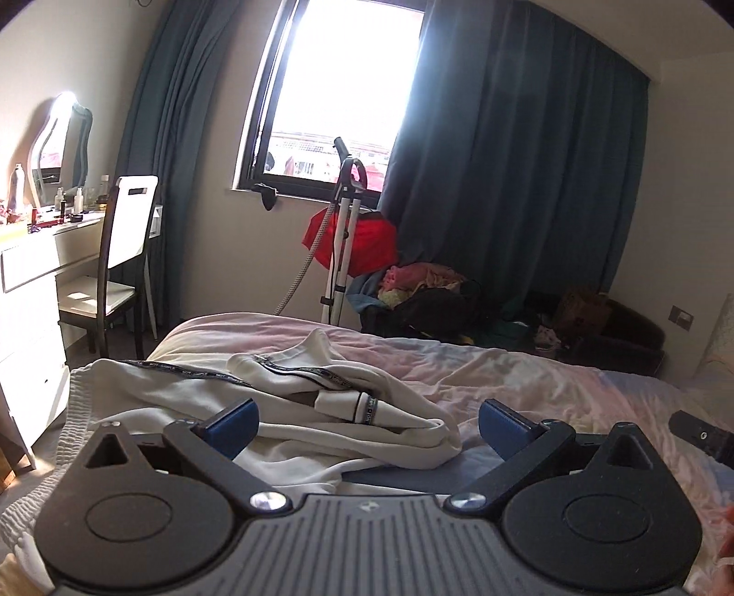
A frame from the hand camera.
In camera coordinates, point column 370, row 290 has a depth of five feet.
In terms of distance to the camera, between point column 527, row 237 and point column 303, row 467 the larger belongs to point column 527, row 237.
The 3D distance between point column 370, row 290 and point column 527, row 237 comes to three feet.
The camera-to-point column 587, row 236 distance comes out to six feet.
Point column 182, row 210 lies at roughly five feet from the camera.
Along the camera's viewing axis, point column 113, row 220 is three feet out.
